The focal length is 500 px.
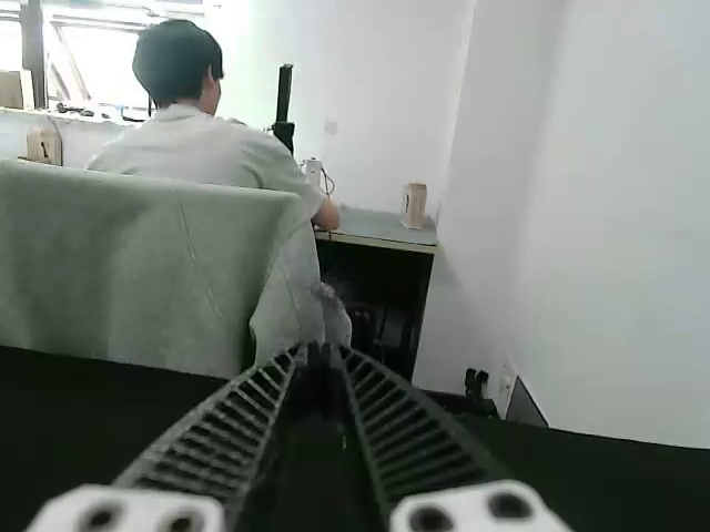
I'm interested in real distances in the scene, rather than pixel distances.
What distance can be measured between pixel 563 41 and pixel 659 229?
94.1cm

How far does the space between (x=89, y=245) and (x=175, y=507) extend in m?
0.666

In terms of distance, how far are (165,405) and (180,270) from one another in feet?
0.616

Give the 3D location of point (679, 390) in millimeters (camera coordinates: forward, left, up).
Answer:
(831, -544, -217)

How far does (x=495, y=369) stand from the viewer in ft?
6.159

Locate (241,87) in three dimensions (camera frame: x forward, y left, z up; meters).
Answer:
(2.365, 0.502, 0.806)

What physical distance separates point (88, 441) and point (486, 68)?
1.814m

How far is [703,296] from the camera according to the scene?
0.807 m

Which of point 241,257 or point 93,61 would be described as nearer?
point 241,257

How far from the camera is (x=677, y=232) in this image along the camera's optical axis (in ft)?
2.982

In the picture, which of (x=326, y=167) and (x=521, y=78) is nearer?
(x=521, y=78)

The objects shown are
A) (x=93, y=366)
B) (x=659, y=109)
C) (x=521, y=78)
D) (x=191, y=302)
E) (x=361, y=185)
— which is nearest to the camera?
(x=93, y=366)

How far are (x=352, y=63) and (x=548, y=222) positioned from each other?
1.221 m

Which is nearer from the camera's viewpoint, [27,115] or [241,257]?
[241,257]

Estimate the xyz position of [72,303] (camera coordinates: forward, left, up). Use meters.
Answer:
(0.674, 0.367, -0.059)

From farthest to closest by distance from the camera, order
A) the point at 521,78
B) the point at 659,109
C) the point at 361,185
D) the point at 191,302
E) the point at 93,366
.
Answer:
the point at 361,185
the point at 521,78
the point at 659,109
the point at 191,302
the point at 93,366

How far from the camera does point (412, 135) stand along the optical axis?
2315 mm

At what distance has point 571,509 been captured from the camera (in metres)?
0.455

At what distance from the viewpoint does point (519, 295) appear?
172.6cm

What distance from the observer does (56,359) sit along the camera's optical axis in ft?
2.018

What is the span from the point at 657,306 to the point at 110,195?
3.081 feet

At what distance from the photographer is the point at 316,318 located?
2.440 ft

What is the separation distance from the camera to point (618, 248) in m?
1.115
